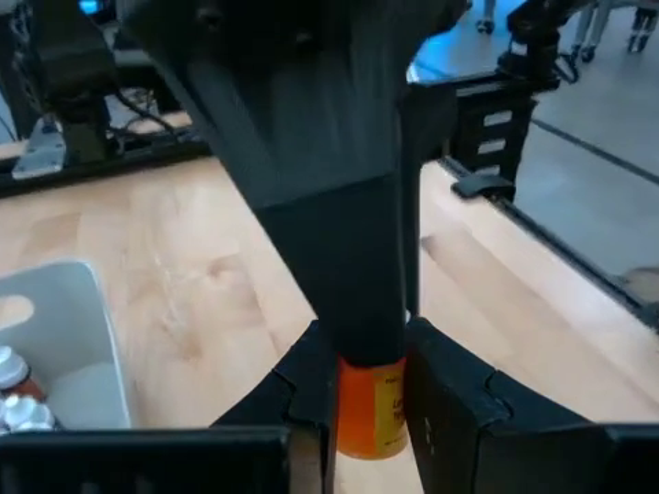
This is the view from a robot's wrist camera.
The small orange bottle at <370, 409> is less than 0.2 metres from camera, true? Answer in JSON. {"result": true}
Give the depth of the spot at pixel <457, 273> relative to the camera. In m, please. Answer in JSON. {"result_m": 0.343}
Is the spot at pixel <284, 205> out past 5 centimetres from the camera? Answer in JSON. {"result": true}
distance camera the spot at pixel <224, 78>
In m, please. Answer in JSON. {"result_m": 0.074}
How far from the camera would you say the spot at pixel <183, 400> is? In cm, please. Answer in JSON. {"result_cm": 26.3}
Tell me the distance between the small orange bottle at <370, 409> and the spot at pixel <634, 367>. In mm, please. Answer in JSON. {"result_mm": 250}
